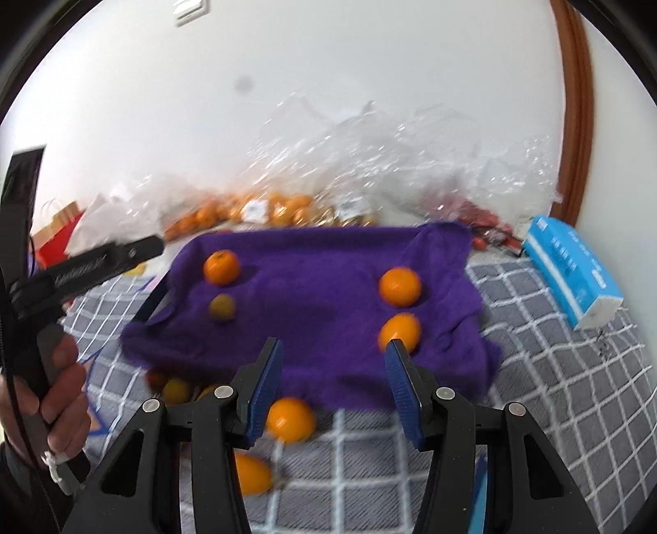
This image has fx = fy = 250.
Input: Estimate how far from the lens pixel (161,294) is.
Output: Roughly 251 mm from the viewpoint.
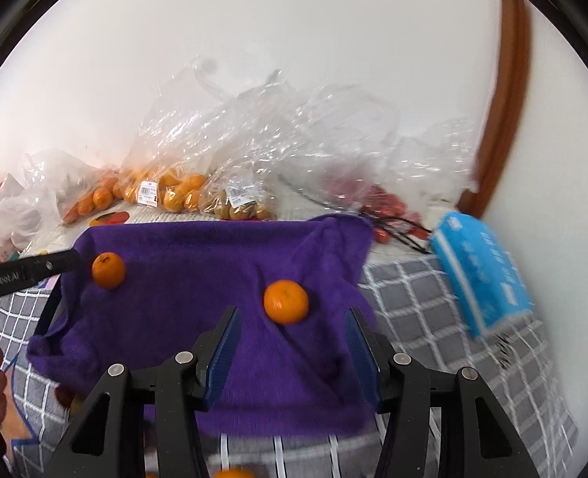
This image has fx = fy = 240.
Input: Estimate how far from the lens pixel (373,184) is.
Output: Roughly 355 mm from the viewpoint.
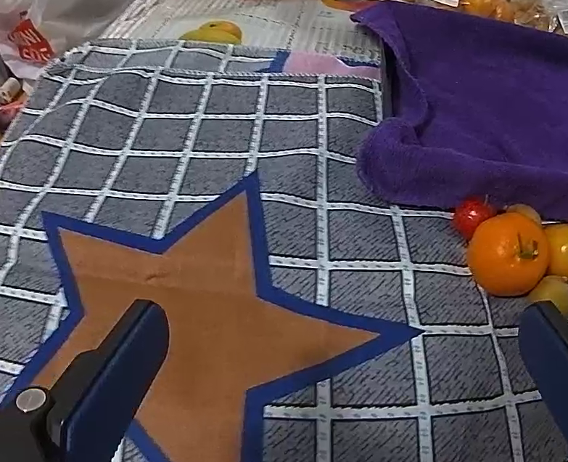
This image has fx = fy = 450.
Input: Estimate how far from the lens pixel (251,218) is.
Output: Roughly 233 mm from the viewpoint.
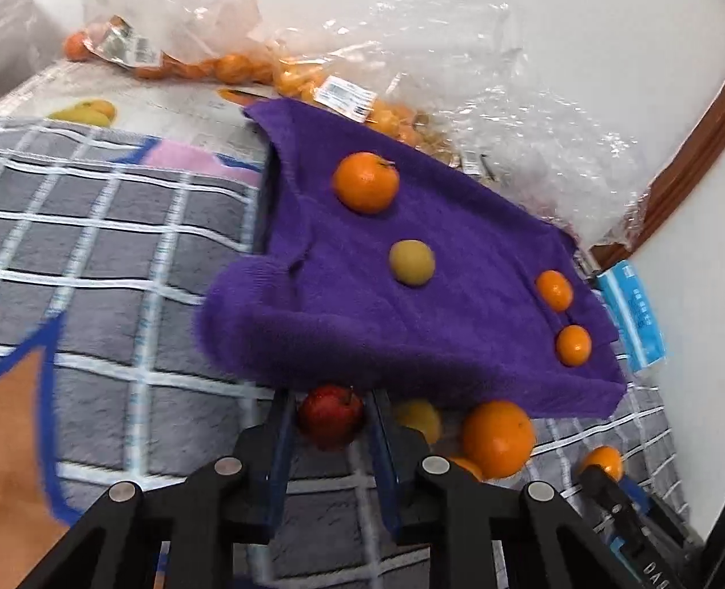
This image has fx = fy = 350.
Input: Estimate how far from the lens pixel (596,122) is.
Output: Roughly 282 mm from the viewpoint.
